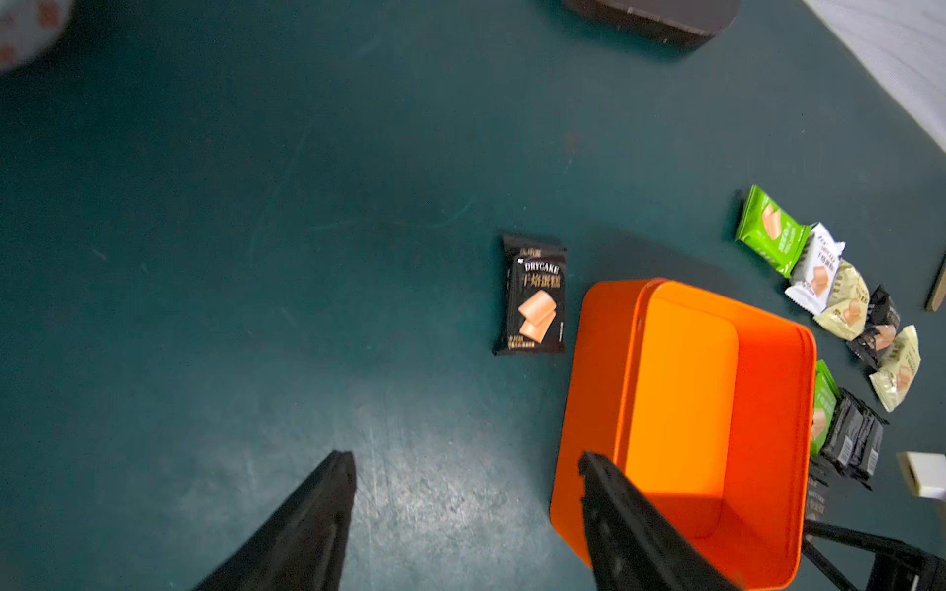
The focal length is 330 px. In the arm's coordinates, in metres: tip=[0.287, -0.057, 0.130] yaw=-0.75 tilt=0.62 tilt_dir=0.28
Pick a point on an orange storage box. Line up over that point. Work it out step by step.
Orange storage box: pixel (691, 392)
Going straight down, the gripper lands at: (403, 386)
Gap right in the image: about 0.245 m
Gap up in the image: about -0.024 m
Image right, in the arm's axes = (cos(yaw), sin(yaw)) = (cos(-0.75), sin(-0.75)) = (0.732, -0.682)
Image up, in the arm's axes = (-sin(yaw), cos(yaw)) = (0.682, 0.732)
Move = gap right * image right + gap up * image up = 0.245 * (0.732, -0.682) + (-0.024) * (0.682, 0.732) = (0.163, -0.185) m
Goal = tip + move = (0.287, -0.057) + (0.163, -0.185) = (0.450, -0.242) m
Length of the move = sqrt(0.163^2 + (-0.185)^2) = 0.247 m
Lined up already (within 0.02 m)? 0.247 >= 0.02, so no
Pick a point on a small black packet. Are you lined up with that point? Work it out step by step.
Small black packet: pixel (533, 323)
Going straight down, the gripper lands at: (403, 386)
Gap right in the image: about 0.085 m
Gap up in the image: about 0.035 m
Image right, in the arm's axes = (cos(yaw), sin(yaw)) = (cos(-0.75), sin(-0.75)) = (0.732, -0.682)
Image up, in the arm's axes = (-sin(yaw), cos(yaw)) = (0.682, 0.732)
Move = gap right * image right + gap up * image up = 0.085 * (0.732, -0.682) + 0.035 * (0.682, 0.732) = (0.086, -0.032) m
Goal = tip + move = (0.287, -0.057) + (0.086, -0.032) = (0.373, -0.089) m
Length of the move = sqrt(0.086^2 + (-0.032)^2) = 0.092 m
Lined up (within 0.02 m)? 0.092 >= 0.02, so no
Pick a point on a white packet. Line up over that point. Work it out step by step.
White packet: pixel (816, 269)
Going straight down, the gripper lands at: (403, 386)
Gap right in the image: about 0.417 m
Gap up in the image: about 0.079 m
Image right, in the arm's axes = (cos(yaw), sin(yaw)) = (cos(-0.75), sin(-0.75)) = (0.732, -0.682)
Image up, in the arm's axes = (-sin(yaw), cos(yaw)) = (0.682, 0.732)
Move = gap right * image right + gap up * image up = 0.417 * (0.732, -0.682) + 0.079 * (0.682, 0.732) = (0.359, -0.227) m
Goal = tip + move = (0.287, -0.057) + (0.359, -0.227) = (0.646, -0.284) m
Length of the move = sqrt(0.359^2 + (-0.227)^2) = 0.425 m
Lined up already (within 0.02 m)? 0.425 >= 0.02, so no
